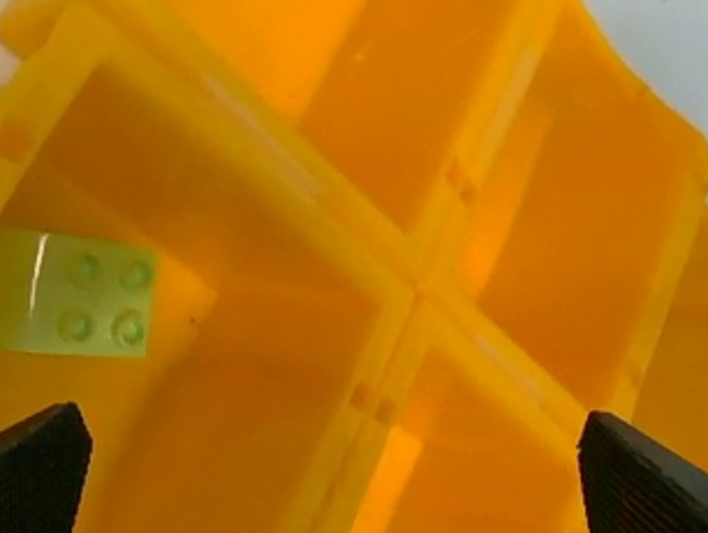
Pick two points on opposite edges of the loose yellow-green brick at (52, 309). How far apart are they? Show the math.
Real size ≈ 3.1 cm
Opposite edges: (46, 354), (63, 235)
Apparent size = √((63 - 46)² + (354 - 235)²) = 120 px
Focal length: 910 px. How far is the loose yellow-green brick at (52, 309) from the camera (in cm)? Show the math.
Depth = focal length × real size / apparent size = 910 × 3.1 / 120 = 23.5 cm
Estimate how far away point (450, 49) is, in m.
0.285
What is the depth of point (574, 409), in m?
0.312
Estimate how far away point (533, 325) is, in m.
0.366
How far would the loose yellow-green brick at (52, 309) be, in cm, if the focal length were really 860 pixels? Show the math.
Depth = focal length × real size / apparent size = 860 × 3.1 / 120 = 22.2 cm
